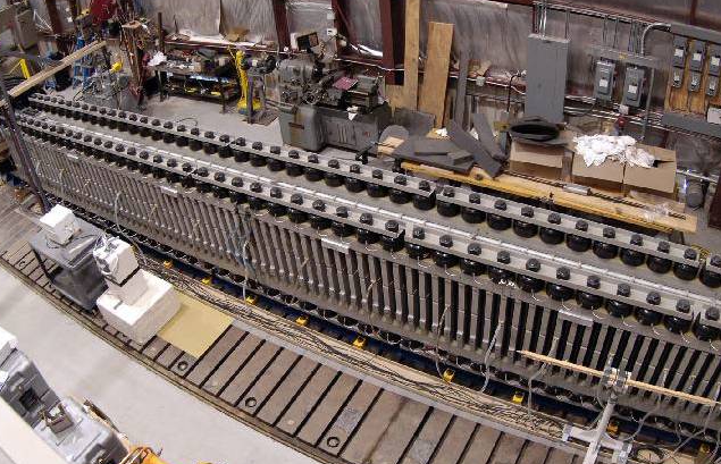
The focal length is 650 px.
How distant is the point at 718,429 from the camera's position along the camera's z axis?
14.8 ft

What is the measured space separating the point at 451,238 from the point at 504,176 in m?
3.24

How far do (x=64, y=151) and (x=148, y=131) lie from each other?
1134 mm

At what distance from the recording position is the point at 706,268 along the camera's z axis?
14.6 feet

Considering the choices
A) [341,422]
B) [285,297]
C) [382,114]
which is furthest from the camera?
[382,114]

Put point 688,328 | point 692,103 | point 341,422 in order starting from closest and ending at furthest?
point 688,328
point 341,422
point 692,103

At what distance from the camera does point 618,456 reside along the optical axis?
15.1 feet

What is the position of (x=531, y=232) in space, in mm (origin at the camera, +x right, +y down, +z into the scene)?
(1310, 1, 5047)

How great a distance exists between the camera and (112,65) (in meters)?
10.8

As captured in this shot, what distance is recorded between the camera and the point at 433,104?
955 cm

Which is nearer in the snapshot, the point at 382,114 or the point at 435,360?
the point at 435,360

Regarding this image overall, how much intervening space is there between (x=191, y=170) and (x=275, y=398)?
2.28 m

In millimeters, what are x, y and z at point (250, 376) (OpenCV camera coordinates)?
(-945, 1234, 5532)

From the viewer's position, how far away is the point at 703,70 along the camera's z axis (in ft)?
24.3

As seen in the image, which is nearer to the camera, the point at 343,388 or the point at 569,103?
the point at 343,388

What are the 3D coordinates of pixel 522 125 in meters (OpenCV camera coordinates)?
(1.98, -1.31, 8.08)

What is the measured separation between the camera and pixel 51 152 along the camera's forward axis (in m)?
7.55

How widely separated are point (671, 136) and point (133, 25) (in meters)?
8.92

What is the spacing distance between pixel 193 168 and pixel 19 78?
4.64 m

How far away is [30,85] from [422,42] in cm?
532

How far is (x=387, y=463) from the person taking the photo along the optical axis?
4.80m

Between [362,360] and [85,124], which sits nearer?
[362,360]

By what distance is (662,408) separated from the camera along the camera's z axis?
466 cm
